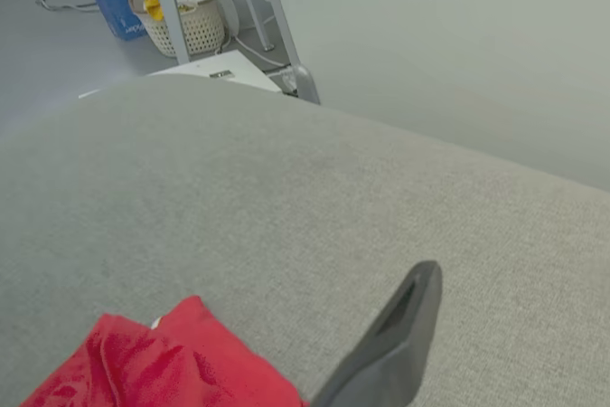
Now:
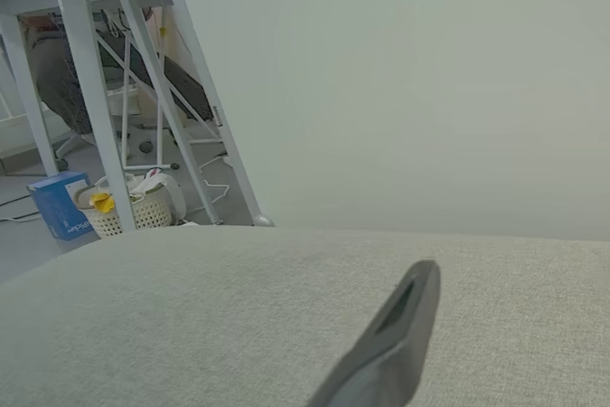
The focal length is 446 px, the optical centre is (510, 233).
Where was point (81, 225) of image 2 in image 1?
[138, 27]
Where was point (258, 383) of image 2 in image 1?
[236, 321]
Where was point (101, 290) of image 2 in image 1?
[113, 160]
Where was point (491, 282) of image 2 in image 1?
[496, 248]
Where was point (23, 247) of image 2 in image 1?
[85, 40]
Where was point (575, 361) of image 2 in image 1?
[553, 384]
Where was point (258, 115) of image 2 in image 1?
out of view
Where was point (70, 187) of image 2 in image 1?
out of view
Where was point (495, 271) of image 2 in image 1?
[505, 234]
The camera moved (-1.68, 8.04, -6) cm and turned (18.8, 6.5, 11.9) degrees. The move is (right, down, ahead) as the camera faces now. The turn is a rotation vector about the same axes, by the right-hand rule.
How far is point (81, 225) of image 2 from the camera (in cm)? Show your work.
Same point in image 1: (138, 27)
Lens distortion: too large to triangulate
Depth ≈ 128.5 cm
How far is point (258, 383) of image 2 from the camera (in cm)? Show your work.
Same point in image 1: (236, 321)
Lens distortion: small
With the camera's turn undone = (236, 321) rotated by (-18.8, -6.5, -11.9) degrees = (155, 586)
Shift in y = 586 - 383 = 203 px
Pixels from centre = 586 - 233 = 353 px
Depth = (focal length * move down - pixels from centre * move ahead) / shift = (446 * 8.04 - 353 * (-6)) / 203 = (3585.84 - (-2118)) / 203 = 5703.84 / 203 = 28.1 cm
